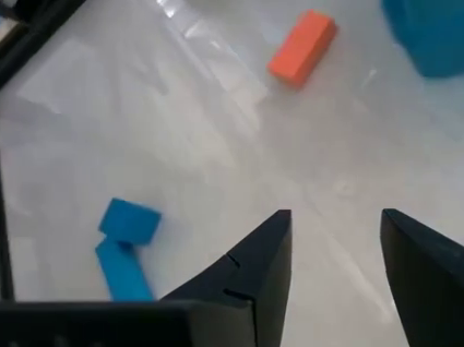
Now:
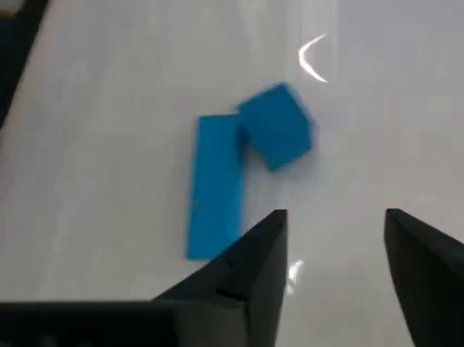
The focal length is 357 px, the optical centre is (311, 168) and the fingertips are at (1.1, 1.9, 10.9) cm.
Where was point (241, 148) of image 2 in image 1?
[126, 249]
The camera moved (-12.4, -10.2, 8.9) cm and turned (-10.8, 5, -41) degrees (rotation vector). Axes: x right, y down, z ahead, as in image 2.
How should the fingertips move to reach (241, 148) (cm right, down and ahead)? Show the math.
In image 1: (126, 249)
Lens distortion: small
With the camera's turn undone = (126, 249) rotated by (10.8, -5, 41) degrees = (100, 28)
Disparity in x = 100 - 241 = -141 px
Pixels from centre = 100 - 311 = -211 px
Depth = (focal length * move right - pixels from centre * move ahead) / disparity = (357 * (-12.4) - (-211) * 8.9) / (-141) = (-4426.8 - (-1877.9)) / (-141) = -2548.9 / (-141) = 18.1 cm
Right of the camera = (x - centre x) * depth / focal length = (241 - 311) * 18.1 / 357 = -3.5 cm
Down from the camera = (y - centre y) * depth / focal length = (148 - 168) * 18.1 / 357 = -1.0 cm
Offset = (right, down, depth) - fingertips = (-3.5, -1.0, 18.1) - (1.1, 1.9, 10.9) = (-4.6, -2.9, 7.2) cm
Between the fingers? no
